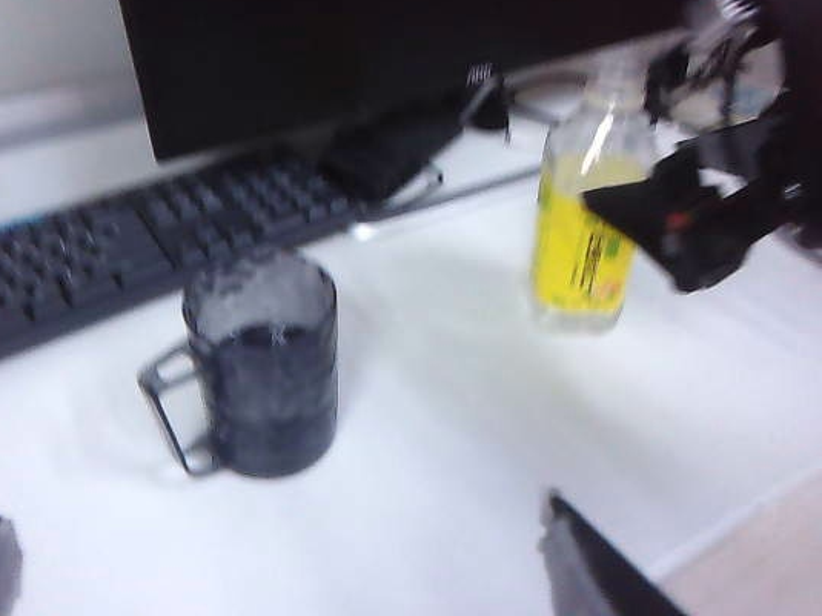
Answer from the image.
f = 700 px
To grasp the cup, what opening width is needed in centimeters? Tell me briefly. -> 8.9 cm or so.
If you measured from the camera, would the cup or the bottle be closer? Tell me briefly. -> Should be the cup.
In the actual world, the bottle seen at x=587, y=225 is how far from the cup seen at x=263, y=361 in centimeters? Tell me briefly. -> Approximately 20.2 cm.
